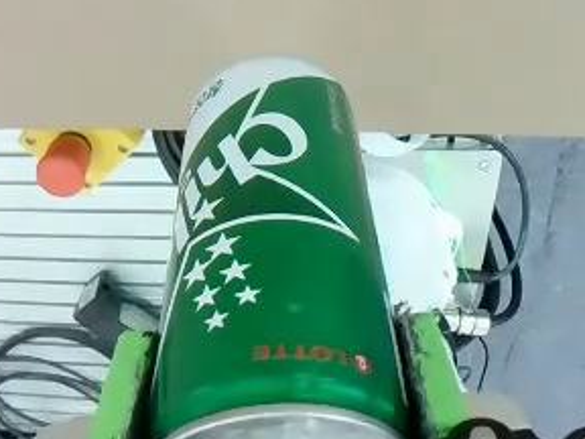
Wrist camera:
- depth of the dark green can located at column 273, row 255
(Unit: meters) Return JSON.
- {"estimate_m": 0.136}
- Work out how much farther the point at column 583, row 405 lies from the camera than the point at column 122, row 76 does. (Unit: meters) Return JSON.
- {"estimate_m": 1.699}
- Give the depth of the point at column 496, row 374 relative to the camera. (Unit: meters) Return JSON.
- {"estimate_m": 2.034}
